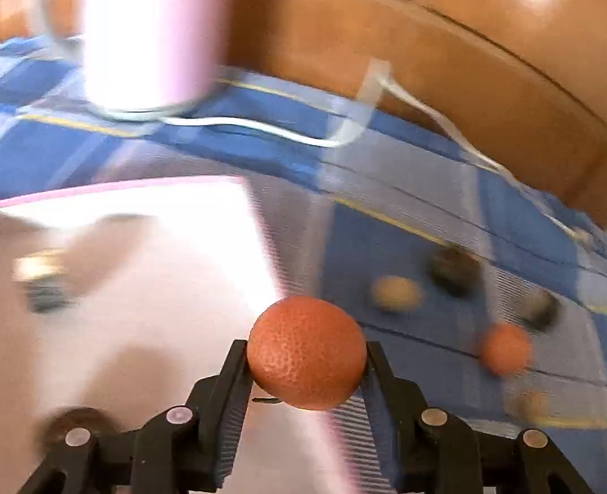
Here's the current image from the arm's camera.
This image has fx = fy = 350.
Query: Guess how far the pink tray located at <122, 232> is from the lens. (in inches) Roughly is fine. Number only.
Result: 8
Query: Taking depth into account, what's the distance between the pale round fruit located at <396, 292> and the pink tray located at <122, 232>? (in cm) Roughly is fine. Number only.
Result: 18
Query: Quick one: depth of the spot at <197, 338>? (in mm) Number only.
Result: 176
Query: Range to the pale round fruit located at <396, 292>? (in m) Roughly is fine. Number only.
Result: 0.22
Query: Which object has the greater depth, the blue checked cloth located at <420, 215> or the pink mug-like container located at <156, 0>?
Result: blue checked cloth
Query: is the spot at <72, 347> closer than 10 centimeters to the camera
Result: No
